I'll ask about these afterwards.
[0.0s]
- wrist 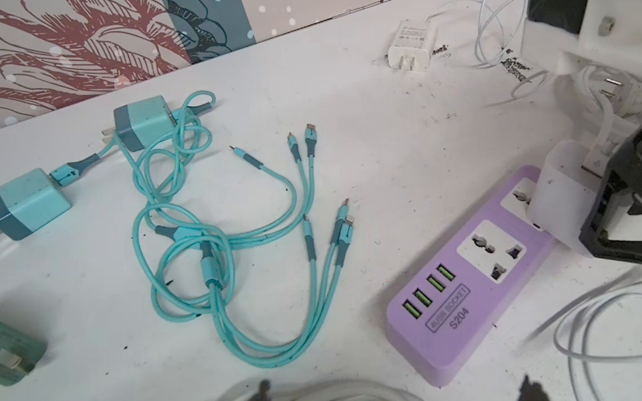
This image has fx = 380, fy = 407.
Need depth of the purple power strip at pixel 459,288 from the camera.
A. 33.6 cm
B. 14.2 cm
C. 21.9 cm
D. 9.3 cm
C
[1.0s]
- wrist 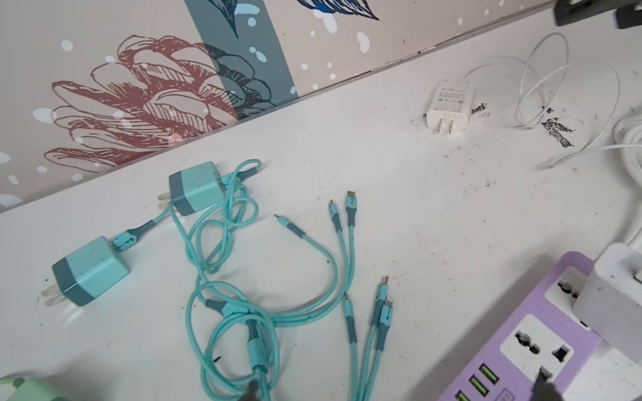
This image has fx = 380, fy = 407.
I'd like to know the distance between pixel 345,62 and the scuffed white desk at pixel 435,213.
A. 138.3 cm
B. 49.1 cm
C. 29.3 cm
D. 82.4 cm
C
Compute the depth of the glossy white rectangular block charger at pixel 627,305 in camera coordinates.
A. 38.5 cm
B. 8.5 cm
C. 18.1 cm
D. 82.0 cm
C
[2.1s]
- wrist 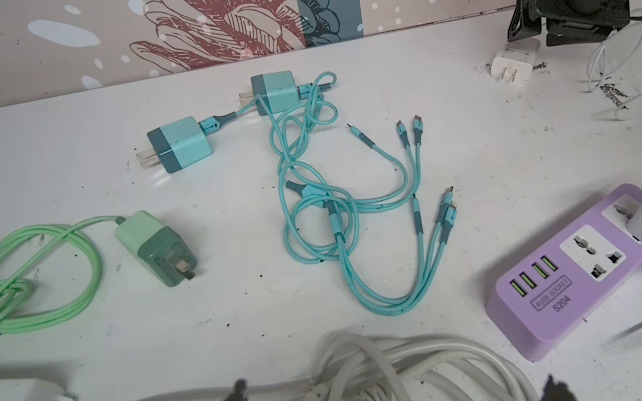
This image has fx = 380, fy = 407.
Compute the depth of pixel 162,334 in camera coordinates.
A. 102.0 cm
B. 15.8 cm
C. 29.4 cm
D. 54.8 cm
C
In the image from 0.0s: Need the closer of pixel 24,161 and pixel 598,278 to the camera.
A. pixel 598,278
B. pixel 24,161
A
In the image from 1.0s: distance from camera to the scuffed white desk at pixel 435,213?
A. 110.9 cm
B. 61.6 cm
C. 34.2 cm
C
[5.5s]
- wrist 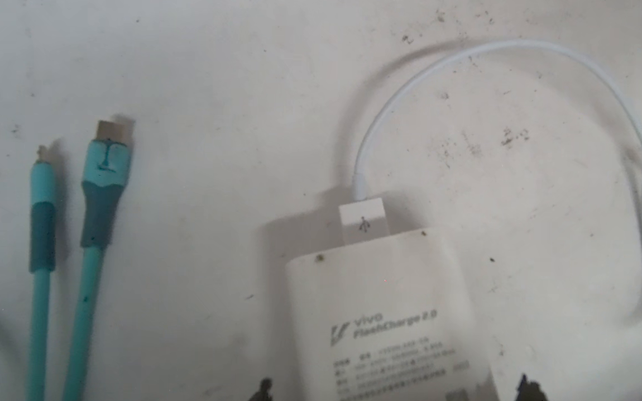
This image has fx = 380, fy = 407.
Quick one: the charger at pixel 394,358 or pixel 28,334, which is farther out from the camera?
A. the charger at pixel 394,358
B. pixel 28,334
B
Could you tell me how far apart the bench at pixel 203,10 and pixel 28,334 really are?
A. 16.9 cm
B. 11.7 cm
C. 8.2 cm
B
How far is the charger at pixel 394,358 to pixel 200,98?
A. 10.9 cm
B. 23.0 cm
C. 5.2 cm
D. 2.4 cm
A
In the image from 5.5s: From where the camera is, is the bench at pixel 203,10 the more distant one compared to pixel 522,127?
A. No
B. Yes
B
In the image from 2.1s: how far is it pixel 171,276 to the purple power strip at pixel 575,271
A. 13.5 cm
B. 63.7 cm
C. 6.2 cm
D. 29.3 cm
D
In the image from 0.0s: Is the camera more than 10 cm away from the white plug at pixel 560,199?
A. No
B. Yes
B
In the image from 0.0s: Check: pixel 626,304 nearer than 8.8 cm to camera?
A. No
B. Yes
A
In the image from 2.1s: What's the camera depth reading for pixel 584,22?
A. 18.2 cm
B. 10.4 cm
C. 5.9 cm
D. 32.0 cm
D
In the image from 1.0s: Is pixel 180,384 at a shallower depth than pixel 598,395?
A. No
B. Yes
A
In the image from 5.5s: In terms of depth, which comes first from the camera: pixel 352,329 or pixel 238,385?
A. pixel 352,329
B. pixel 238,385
A
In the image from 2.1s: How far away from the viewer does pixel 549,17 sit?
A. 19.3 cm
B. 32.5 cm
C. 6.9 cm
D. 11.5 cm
B
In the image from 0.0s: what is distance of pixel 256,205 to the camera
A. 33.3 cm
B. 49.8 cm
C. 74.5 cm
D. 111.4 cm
A
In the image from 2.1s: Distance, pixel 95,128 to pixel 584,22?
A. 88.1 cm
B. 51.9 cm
B
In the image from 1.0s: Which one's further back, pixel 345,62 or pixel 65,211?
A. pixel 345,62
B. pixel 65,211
A
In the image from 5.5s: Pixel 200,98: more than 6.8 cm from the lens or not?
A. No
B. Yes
B
